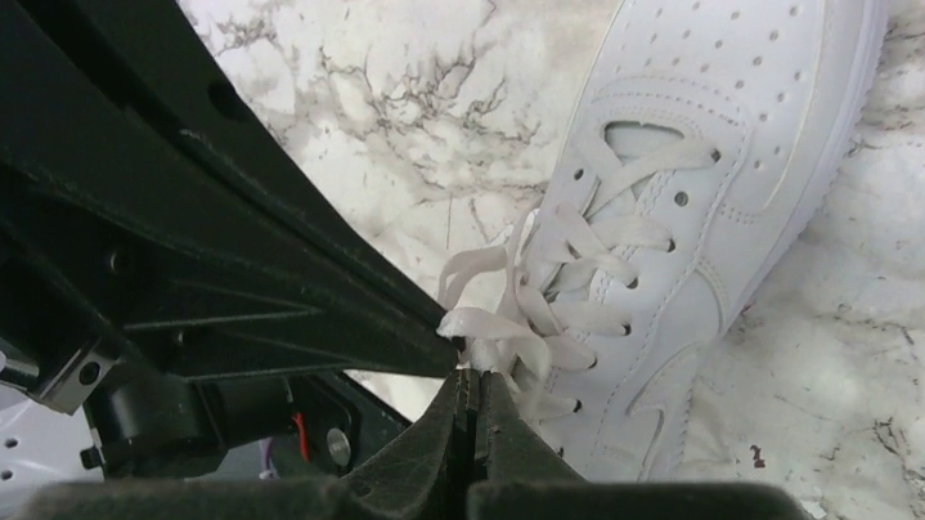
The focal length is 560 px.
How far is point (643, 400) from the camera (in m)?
0.163
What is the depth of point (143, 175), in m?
0.103
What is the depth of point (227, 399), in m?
0.417
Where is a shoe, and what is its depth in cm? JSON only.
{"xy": [731, 80], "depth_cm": 15.1}
